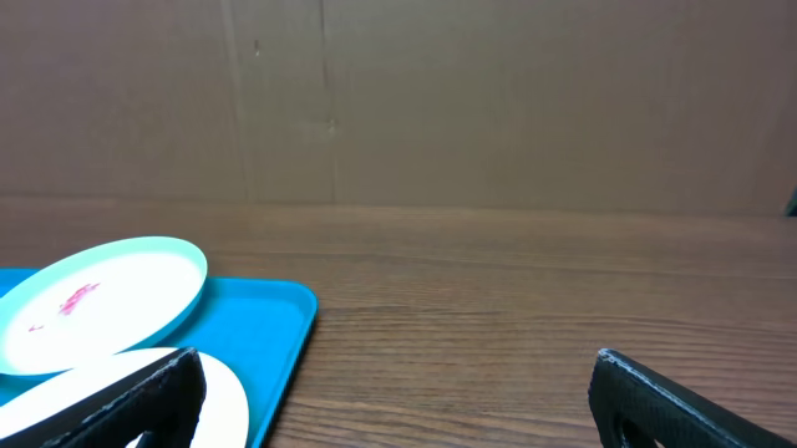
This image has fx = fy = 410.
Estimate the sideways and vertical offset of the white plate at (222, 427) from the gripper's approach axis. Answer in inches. Go 4.6 in left and 6.6 in down.
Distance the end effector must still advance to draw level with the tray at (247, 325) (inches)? 9.2 in more.
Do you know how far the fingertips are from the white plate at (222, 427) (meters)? Estimated at 0.236 m.
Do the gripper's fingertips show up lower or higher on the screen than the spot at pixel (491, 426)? The gripper's fingertips are higher in the frame.
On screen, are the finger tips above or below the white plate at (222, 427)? The finger tips appear above the white plate at (222, 427) in the image.
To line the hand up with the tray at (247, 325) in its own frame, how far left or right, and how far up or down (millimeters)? Shift 141 mm left and 175 mm down.
